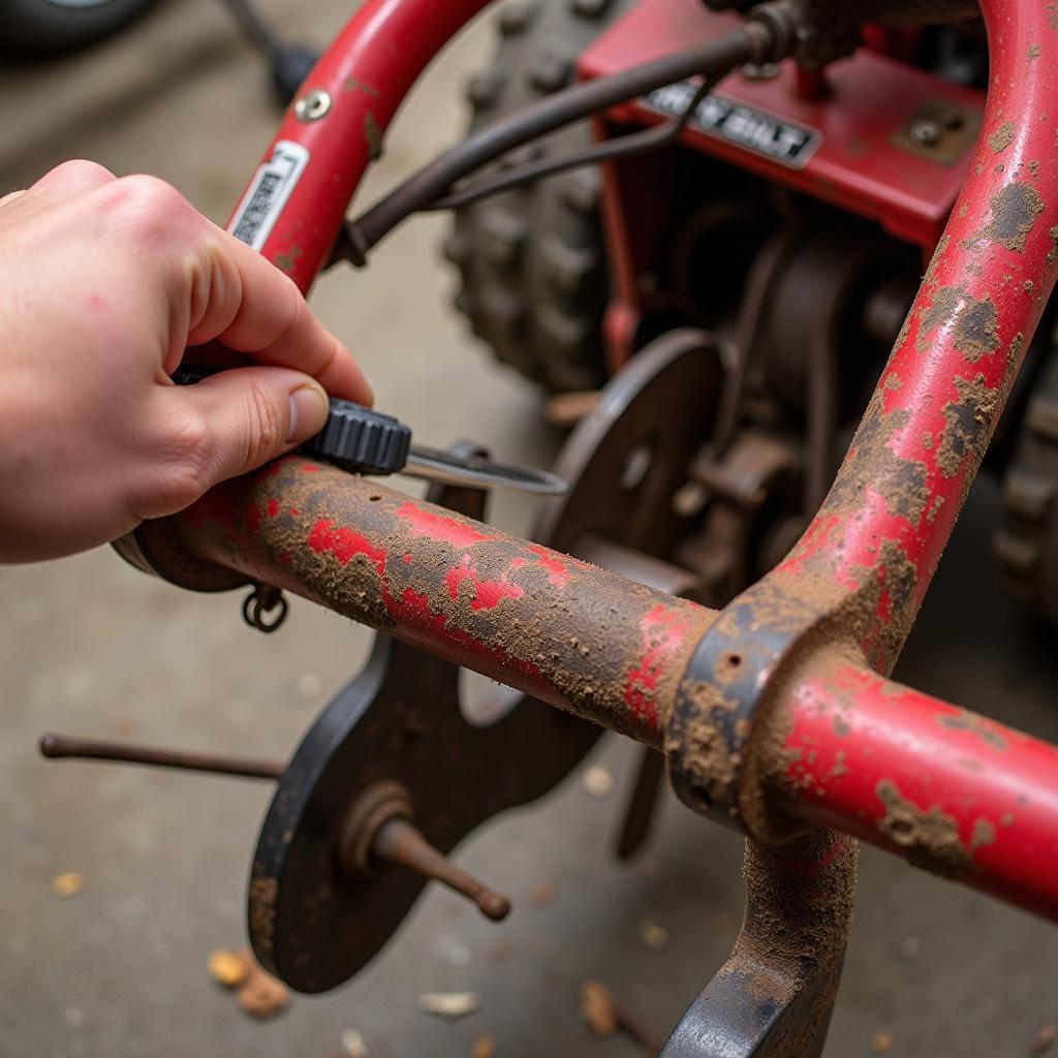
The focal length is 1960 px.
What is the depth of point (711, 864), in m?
0.99
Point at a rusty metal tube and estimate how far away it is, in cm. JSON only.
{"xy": [450, 587], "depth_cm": 60.7}
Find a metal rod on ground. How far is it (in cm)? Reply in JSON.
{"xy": [157, 757], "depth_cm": 80.5}
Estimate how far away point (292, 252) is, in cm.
72.8
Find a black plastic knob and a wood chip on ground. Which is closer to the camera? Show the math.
Black plastic knob: at (342, 432), depth ≈ 66.6 cm
Wood chip on ground: at (448, 1004), depth ≈ 93.9 cm
Depths: 66.6 < 93.9
Closer: black plastic knob
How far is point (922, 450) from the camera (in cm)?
60.4
